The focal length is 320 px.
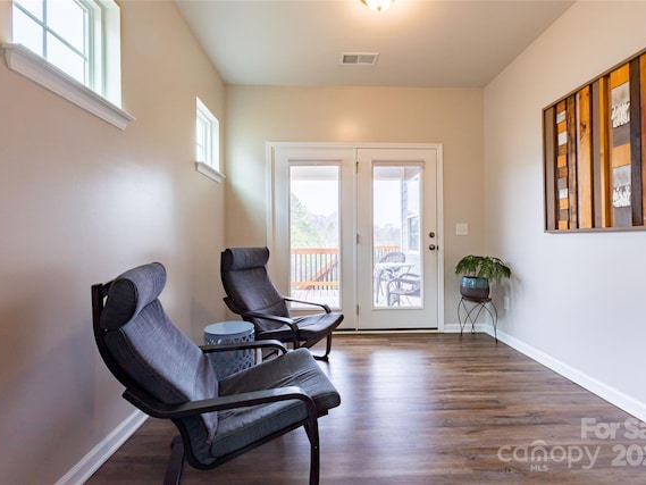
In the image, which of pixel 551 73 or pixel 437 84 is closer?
pixel 551 73

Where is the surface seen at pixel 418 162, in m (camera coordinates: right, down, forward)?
(1.10, -0.91, 3.59)

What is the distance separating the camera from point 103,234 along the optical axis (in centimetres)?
157

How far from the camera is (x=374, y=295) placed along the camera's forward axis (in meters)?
3.62

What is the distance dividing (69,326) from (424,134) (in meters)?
3.50

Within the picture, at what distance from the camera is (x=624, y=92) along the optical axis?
1822 millimetres

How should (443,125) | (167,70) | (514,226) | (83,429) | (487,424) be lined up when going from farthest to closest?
(443,125) > (514,226) > (167,70) > (487,424) > (83,429)

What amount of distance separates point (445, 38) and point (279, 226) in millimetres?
2365

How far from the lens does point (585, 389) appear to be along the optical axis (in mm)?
2153

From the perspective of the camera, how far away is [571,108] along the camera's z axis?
7.36 feet

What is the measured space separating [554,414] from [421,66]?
3066 millimetres

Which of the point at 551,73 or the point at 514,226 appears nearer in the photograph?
the point at 551,73

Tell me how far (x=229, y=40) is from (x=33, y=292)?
2.46 metres

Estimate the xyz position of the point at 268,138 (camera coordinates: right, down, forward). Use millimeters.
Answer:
(-600, -1162, 3558)

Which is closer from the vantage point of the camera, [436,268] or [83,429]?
[83,429]

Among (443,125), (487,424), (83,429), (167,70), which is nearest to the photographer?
(83,429)

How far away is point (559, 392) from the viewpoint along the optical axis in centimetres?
213

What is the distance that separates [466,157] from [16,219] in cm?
376

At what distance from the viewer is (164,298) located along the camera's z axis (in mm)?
2117

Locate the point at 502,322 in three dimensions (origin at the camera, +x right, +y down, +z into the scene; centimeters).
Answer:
(189, 83, 325)

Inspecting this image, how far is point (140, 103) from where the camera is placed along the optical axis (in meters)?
1.88

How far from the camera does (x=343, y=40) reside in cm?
269

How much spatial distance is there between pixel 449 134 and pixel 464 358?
7.93 ft
